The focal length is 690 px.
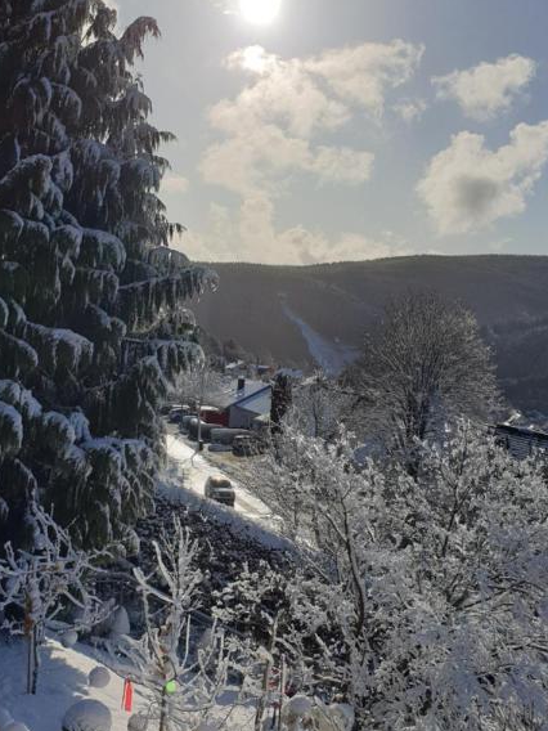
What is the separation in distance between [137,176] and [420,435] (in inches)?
735

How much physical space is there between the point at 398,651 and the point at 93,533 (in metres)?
5.79

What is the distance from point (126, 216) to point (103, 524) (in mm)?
6249

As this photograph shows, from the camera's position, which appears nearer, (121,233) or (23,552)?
(23,552)

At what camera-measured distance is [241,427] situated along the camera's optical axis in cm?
5238

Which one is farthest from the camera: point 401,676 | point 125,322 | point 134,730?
point 125,322

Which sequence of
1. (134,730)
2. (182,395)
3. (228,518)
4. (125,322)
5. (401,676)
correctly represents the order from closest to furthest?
(134,730), (401,676), (125,322), (228,518), (182,395)

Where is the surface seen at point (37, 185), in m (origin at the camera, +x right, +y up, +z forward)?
(-4.32, 3.28, 12.30)

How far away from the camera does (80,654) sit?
13318 millimetres

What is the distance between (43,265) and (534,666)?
10.7 meters

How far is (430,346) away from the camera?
98.4 feet

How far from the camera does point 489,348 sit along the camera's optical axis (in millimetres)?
32488

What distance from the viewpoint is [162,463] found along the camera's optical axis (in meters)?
14.4

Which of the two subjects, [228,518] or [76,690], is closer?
[76,690]

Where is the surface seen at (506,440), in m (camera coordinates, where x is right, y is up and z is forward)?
(9.45, -3.06, 29.30)

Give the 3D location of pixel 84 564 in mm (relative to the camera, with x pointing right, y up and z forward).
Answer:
(-3167, -3302, 11406)

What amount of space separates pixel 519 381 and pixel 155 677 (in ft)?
238

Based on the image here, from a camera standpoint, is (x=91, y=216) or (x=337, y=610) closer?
(x=337, y=610)

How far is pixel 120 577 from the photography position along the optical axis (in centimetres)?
1768

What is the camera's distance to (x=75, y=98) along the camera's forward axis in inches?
512

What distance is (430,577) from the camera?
14206 millimetres

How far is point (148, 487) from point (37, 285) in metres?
4.60

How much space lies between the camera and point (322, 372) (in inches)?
1567
